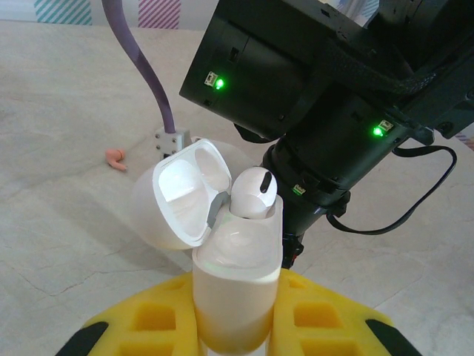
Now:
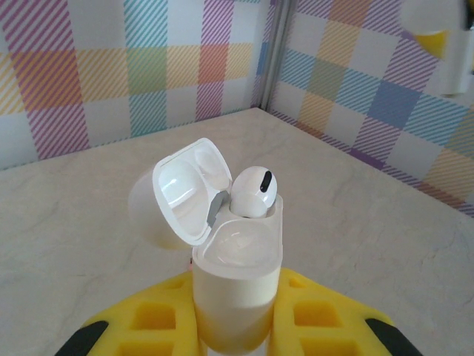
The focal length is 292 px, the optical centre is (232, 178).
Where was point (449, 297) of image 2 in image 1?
[452, 213]
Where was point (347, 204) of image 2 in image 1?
hidden
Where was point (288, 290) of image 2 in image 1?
on the gripper
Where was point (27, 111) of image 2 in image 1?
out of view
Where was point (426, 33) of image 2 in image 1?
out of view
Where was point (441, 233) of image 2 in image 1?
[468, 176]
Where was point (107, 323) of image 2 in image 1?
on the gripper
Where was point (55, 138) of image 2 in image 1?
[154, 11]
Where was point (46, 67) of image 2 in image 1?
out of view
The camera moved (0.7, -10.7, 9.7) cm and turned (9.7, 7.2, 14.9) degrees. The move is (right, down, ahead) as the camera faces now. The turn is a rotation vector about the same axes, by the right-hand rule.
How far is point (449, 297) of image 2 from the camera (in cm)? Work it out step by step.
Match in image 1: (452, 213)
Lens distortion: small
Without the rotation = (452, 213) rotated by (-9.7, -7.2, -14.9) degrees = (410, 209)
Shift in y = 209 - 297 = -88 px
Pixels from centre = 209 - 178 = 31 px
Depth = (focal length * move down - pixels from centre * move ahead) / shift = (292 * (-10.7) - 31 * 9.7) / (-88) = (-3124.4 - 300.7) / (-88) = -3425.1 / (-88) = 38.9 cm
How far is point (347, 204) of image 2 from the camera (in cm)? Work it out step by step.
Match in image 1: hidden, so can't triangulate
Depth ~ 51.5 cm
